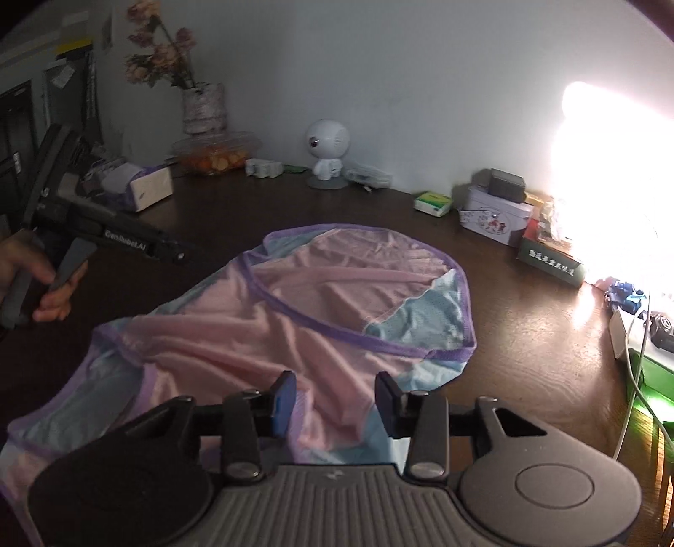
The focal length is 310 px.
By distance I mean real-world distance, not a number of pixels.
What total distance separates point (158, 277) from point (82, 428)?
0.211 metres

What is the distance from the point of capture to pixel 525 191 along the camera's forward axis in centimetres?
40.1

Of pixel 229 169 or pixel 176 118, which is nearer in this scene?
pixel 229 169

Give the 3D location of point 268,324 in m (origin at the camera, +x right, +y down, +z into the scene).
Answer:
(-0.059, 0.017, 0.273)

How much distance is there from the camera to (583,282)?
331 millimetres

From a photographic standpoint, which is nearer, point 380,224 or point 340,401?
point 340,401

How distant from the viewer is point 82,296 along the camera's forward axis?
31.2 cm

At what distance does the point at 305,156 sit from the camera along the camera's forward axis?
69.3cm

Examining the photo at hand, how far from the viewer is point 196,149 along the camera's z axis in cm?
68.7

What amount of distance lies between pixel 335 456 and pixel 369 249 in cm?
26.4

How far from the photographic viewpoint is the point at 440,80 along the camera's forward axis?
1.361 ft

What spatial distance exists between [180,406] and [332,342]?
0.182 meters

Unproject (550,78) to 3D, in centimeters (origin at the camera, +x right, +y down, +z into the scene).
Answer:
(32.3, -34.1, 29.0)

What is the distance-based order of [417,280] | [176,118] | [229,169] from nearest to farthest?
[417,280] < [229,169] < [176,118]

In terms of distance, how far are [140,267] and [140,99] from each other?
168.2cm

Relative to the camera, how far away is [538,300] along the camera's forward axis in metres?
0.313

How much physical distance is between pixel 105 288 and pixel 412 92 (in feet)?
1.903

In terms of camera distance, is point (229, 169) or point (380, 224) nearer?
point (380, 224)

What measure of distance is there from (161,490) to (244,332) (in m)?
0.224

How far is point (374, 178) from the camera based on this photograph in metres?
0.564

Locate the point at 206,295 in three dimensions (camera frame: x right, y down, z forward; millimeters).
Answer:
(-132, -11, 304)

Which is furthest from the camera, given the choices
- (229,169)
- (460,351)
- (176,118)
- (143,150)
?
(143,150)

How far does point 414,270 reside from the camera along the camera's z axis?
350 millimetres
